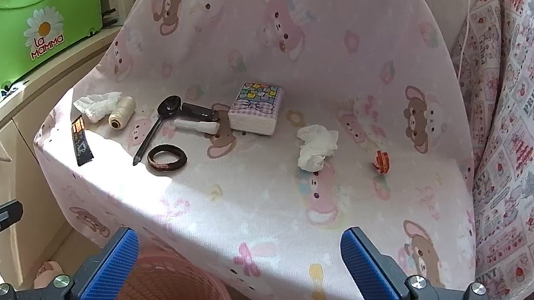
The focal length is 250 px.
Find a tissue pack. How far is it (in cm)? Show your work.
Position in the image: (257, 108)
Opposite edges: (233, 103), (278, 112)
Size in the image = √((278 - 233)² + (112 - 103)²) = 46 px
Actual size ≈ 5.2 cm
Distance = focal length · actual size / size in the image = 250 · 5.2 / 46 = 28.3 cm
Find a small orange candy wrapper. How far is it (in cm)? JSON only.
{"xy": [382, 162], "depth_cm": 23.1}
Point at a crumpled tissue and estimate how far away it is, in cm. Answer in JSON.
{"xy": [97, 104], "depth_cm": 30.5}
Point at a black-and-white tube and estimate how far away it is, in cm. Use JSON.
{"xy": [198, 120], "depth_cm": 29.9}
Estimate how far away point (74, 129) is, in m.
0.28
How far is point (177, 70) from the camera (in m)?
0.35
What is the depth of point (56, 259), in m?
0.55
